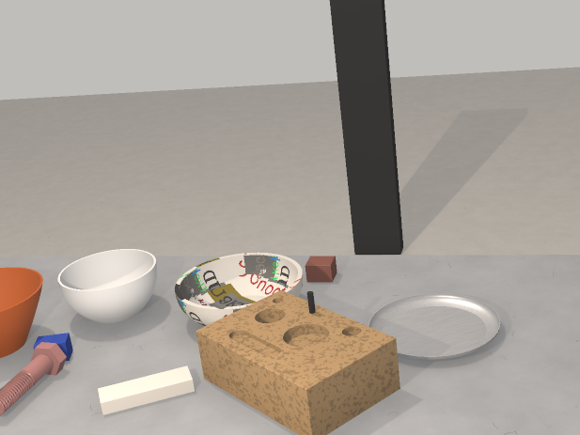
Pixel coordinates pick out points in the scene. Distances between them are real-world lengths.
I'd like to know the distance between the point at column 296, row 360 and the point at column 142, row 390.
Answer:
164 mm
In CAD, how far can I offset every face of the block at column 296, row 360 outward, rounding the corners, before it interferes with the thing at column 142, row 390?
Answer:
13 mm
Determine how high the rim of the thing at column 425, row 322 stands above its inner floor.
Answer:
9 mm
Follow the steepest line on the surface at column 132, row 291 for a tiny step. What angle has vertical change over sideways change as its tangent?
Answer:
82°
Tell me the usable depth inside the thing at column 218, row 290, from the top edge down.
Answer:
41 mm
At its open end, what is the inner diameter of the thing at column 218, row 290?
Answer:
133 mm
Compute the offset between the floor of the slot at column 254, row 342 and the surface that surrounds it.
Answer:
4 mm
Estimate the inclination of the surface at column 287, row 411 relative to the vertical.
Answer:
0°
